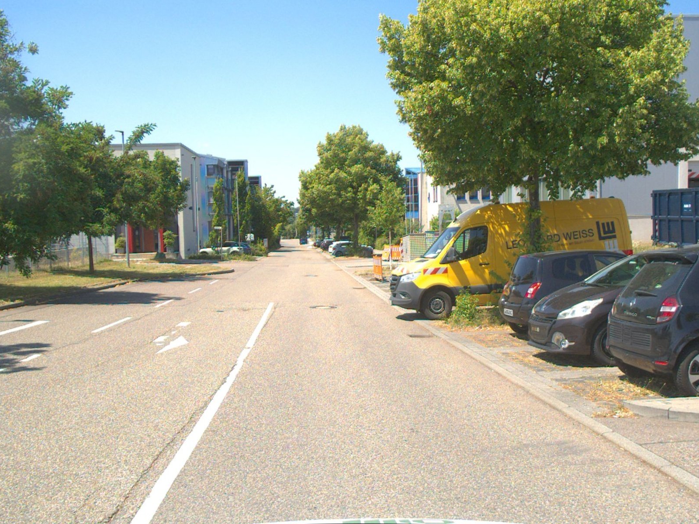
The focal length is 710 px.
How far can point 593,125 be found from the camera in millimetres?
12907

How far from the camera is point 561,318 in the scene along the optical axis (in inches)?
386

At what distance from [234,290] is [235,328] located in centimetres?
1347

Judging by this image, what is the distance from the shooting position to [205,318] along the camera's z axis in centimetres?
1785

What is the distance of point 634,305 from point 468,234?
852 cm

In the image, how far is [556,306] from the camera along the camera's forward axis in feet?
32.7

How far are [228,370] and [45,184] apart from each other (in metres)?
12.9

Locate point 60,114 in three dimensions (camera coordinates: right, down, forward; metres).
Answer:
(-8.95, -4.37, 22.01)

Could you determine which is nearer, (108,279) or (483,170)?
(483,170)

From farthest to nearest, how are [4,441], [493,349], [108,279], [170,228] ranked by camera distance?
[170,228] > [108,279] > [493,349] > [4,441]

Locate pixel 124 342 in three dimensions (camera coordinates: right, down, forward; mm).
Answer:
(-4255, 1447, 13408)

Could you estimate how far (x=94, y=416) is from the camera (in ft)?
23.9

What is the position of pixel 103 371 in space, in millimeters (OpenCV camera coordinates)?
(-3510, 1493, 10153)

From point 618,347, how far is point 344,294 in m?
17.6

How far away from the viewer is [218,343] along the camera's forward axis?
1305cm

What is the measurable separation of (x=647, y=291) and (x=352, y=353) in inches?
201

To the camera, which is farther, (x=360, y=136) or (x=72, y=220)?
(x=360, y=136)

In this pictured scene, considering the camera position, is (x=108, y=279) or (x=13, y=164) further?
(x=108, y=279)

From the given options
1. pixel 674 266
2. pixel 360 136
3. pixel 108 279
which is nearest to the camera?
pixel 674 266

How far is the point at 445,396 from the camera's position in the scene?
315 inches

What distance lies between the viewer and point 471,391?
816 cm

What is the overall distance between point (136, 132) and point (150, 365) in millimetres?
25658

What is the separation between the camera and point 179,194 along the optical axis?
185 feet
